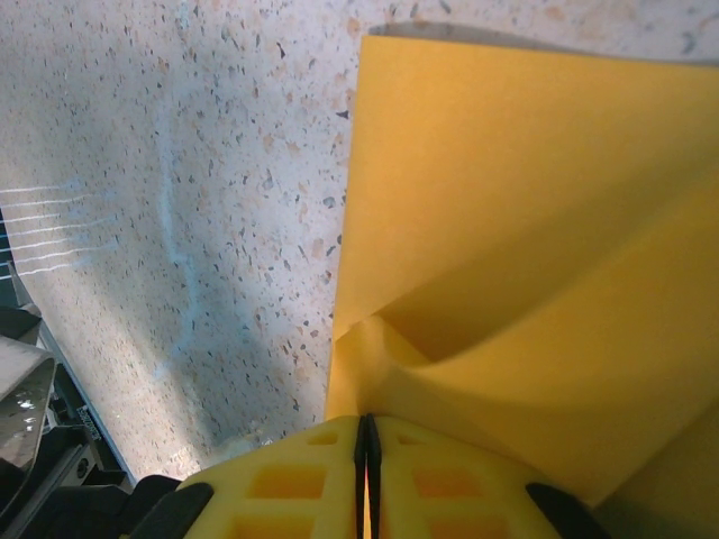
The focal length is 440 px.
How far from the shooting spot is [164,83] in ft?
0.42

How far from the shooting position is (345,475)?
6.5cm

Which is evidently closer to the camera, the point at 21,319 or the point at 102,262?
the point at 21,319

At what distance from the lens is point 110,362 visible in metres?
0.27

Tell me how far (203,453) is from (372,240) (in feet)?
0.48

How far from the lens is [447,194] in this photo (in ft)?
0.22

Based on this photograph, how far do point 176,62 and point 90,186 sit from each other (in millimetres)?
119

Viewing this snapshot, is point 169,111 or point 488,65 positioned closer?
point 488,65

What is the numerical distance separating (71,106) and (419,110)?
0.20 m

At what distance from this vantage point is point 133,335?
0.22 m

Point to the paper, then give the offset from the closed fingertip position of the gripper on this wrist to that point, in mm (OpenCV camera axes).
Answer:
(506, 202), offset (18, -44, -33)

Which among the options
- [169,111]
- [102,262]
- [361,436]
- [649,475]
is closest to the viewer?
[649,475]

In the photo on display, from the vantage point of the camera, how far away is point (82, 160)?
0.21 meters

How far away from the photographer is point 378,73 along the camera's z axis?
0.07 meters

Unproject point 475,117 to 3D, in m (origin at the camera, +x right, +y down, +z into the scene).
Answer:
(0.016, -0.022, 0.060)

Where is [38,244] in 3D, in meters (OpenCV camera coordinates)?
(-0.263, -0.024, 0.355)

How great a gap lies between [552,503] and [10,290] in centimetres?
69.1

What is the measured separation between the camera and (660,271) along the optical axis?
4.8 cm

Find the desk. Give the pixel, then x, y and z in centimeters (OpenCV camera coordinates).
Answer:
(170, 168), at (-6.0, -3.3, 13.8)
